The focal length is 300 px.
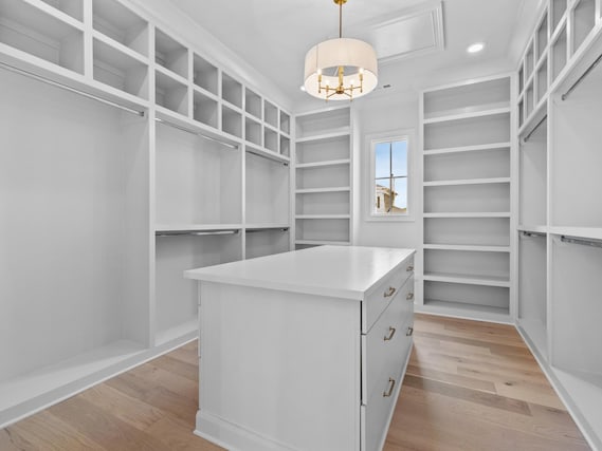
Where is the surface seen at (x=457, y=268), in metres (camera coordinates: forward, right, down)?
(3.55, 1.84, 0.51)

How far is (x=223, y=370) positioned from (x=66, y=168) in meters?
1.80

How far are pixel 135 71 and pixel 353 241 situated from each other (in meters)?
2.90

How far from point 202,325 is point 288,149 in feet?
10.5

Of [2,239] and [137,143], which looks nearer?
[2,239]

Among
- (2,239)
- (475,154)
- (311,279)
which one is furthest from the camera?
(475,154)

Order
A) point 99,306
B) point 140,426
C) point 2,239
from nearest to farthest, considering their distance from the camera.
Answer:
point 140,426 < point 2,239 < point 99,306

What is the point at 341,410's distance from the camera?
3.70 feet

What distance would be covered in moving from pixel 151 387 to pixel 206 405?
25.4 inches

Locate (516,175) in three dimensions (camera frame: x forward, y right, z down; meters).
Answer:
(3.05, 2.19, -0.50)

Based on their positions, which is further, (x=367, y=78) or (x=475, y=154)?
(x=475, y=154)

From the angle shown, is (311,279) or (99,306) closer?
(311,279)

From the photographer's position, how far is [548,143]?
6.50ft

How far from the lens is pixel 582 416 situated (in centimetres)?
149

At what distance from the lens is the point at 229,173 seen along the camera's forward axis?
10.9ft

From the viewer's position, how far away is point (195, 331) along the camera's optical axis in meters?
2.70

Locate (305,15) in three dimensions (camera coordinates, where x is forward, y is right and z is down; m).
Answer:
(2.48, 0.04, -1.72)

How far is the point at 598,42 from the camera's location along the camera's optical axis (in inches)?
57.0

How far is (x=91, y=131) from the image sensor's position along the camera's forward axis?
7.42 ft

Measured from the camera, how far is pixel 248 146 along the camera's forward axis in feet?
11.0

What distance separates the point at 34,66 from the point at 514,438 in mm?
3123

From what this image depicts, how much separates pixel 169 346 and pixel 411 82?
3696 millimetres

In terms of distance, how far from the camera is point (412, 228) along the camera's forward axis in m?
3.78
